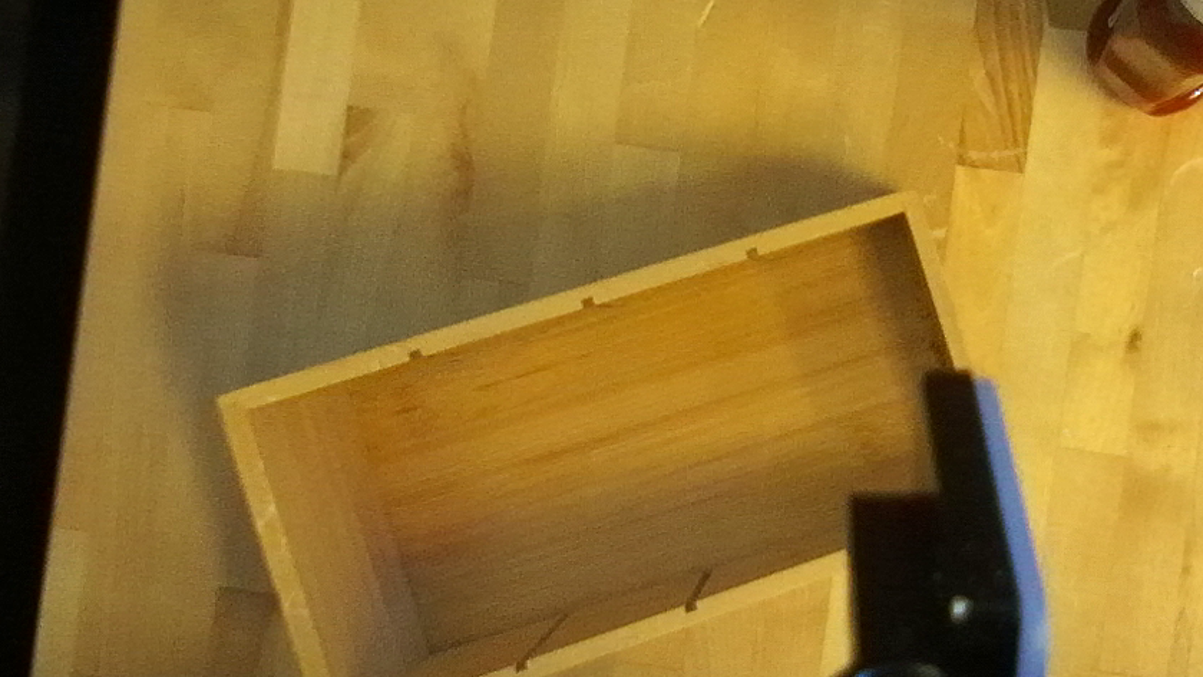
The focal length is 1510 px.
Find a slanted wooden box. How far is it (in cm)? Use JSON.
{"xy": [554, 475], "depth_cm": 61.4}
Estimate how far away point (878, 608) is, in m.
0.122
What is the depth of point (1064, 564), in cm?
61.4
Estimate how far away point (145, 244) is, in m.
0.629
